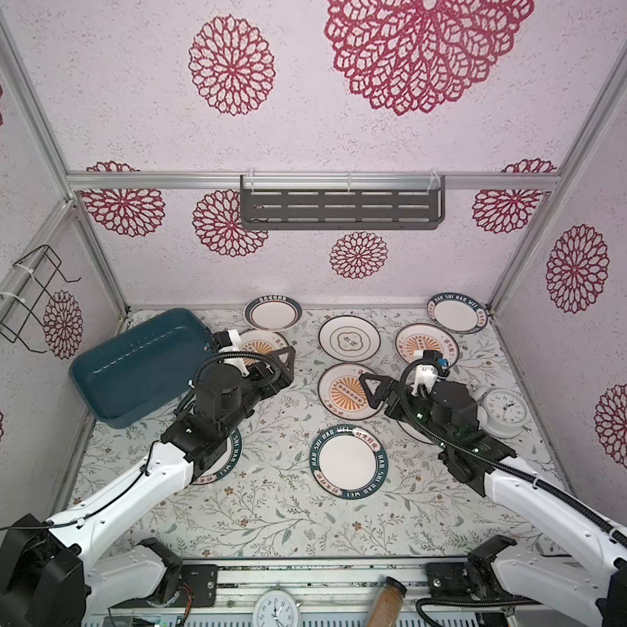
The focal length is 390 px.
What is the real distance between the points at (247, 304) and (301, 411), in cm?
40.5
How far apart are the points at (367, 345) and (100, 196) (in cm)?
81.2
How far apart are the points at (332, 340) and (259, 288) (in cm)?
29.4
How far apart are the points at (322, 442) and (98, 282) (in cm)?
80.1
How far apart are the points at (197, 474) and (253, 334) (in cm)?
61.2
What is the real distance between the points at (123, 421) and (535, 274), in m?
1.156
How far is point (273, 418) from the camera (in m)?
0.995
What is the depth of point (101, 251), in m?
1.106
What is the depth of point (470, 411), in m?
0.604
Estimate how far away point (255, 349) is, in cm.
113.2
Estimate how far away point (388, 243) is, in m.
1.123
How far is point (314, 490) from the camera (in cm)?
88.0
